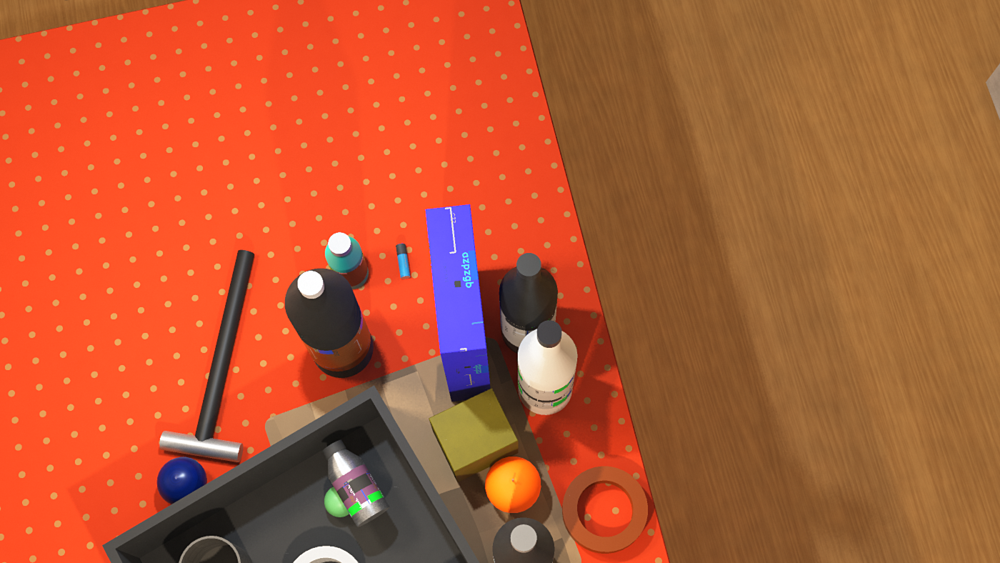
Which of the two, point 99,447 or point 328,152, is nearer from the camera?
point 99,447

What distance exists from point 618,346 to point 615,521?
97.7 centimetres

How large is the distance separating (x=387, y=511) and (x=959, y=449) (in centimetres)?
138.6

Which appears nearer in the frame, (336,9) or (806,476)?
(336,9)

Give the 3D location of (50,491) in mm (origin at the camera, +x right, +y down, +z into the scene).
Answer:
(-620, 289, 1883)

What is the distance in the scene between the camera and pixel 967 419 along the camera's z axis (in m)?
2.756

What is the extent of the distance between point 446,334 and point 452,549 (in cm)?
35.5

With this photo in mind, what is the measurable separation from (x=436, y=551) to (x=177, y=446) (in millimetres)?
384

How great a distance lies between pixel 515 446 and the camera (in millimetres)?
1828

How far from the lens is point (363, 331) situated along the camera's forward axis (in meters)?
1.823

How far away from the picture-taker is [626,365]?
2.800 m

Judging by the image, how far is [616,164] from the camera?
9.617 feet

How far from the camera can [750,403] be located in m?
2.772

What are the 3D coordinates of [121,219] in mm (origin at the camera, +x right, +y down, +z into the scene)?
(-554, -91, 2000)

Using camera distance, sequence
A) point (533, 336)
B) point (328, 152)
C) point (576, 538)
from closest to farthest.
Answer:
point (533, 336) → point (576, 538) → point (328, 152)

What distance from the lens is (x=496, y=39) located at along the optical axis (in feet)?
6.815

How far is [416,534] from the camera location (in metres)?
1.854
